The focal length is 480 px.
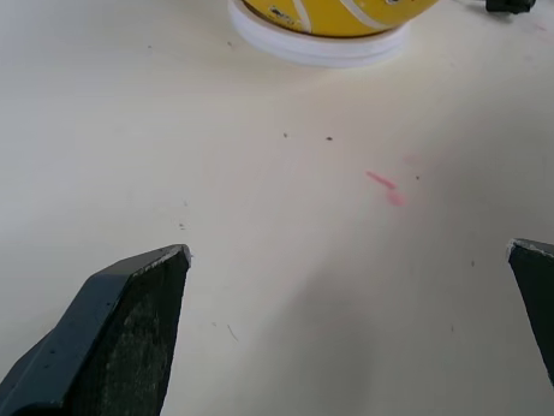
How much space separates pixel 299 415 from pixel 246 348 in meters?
0.026

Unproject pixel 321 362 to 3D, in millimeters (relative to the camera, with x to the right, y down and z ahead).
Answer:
(14, 47, 143)

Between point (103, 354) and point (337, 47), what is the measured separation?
23.3 centimetres

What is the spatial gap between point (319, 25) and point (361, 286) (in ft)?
0.477

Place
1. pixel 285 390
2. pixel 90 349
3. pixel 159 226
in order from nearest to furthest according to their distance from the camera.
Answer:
pixel 90 349 < pixel 285 390 < pixel 159 226

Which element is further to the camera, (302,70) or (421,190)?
(302,70)

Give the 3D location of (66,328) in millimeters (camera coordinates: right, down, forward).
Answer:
(-28, 16, 65)

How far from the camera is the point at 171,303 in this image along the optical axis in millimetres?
92

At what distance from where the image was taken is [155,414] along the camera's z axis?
0.082m

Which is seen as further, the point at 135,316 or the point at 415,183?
the point at 415,183

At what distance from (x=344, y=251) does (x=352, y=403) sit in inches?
2.23

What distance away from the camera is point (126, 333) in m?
0.071

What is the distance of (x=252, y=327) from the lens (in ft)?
0.495

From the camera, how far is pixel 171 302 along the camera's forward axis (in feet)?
0.302

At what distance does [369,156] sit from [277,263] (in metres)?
0.076

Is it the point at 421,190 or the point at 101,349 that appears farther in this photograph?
the point at 421,190

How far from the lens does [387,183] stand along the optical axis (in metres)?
0.204

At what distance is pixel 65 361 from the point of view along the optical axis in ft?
0.198

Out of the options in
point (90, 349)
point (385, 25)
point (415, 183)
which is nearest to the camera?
point (90, 349)

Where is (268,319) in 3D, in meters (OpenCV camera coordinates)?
(-0.003, 0.036, 0.153)

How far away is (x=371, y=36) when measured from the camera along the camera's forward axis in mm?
269

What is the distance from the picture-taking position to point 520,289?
96mm

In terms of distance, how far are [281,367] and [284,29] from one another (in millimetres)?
187
